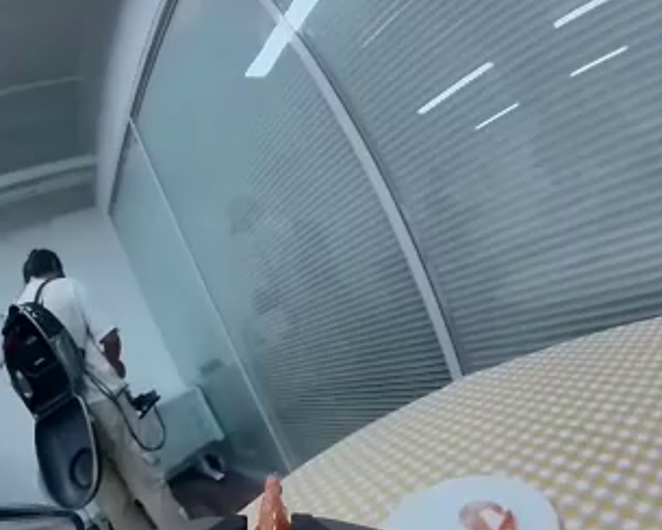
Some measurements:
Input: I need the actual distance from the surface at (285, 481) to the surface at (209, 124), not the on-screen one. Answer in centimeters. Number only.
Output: 125.0
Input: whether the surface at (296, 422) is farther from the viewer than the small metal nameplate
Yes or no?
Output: not found
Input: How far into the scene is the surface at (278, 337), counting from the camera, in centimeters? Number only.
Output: 127.9
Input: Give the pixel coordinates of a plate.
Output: (476, 518)
